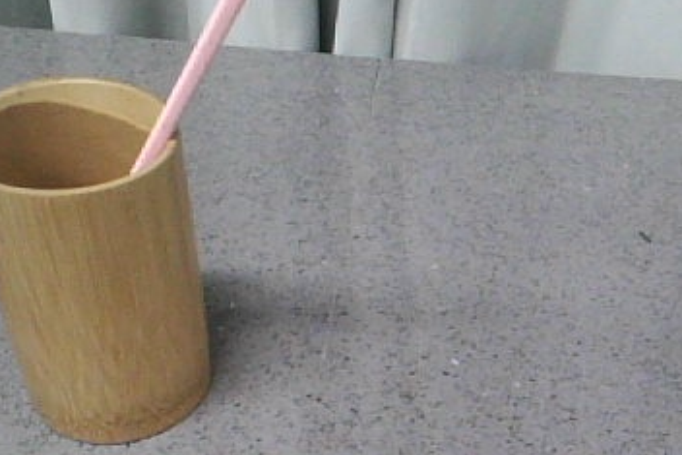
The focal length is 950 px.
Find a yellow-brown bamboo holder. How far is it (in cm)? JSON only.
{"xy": [90, 252], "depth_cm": 33.3}
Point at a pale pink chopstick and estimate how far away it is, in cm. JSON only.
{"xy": [202, 55], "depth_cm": 32.4}
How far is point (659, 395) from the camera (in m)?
0.448
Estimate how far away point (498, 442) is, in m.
0.421
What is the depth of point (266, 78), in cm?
64.5
